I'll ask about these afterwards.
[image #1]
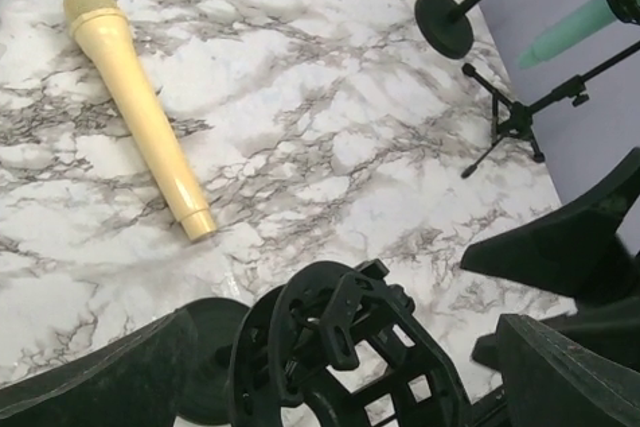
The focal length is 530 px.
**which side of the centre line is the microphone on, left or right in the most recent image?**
Left

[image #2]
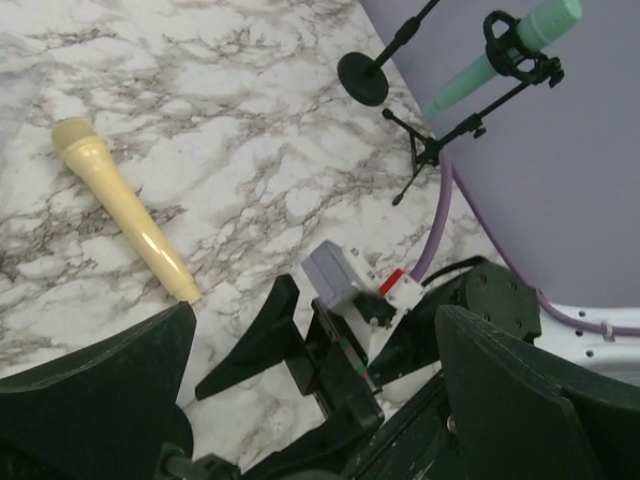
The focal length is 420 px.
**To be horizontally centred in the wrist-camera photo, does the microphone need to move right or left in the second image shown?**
Right

